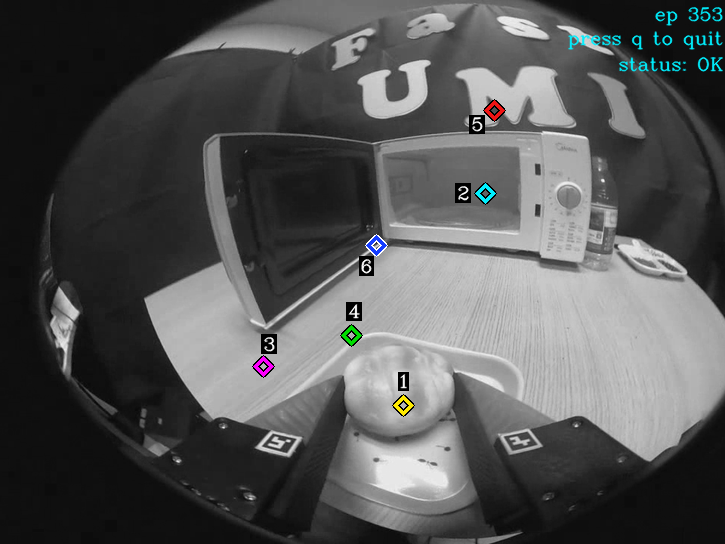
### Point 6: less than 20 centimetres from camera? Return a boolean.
false

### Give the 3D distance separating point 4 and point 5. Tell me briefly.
Roughly 76.4 centimetres in a straight line.

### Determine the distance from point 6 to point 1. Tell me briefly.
Best guess: 41.2 centimetres.

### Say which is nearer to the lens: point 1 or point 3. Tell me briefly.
Point 1 is nearer the lens.

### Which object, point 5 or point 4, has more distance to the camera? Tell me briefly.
It's point 5.

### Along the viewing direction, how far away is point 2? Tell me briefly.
It's roughly 37.9 centimetres from the lens.

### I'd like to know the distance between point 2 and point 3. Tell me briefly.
roughly 44.7 centimetres

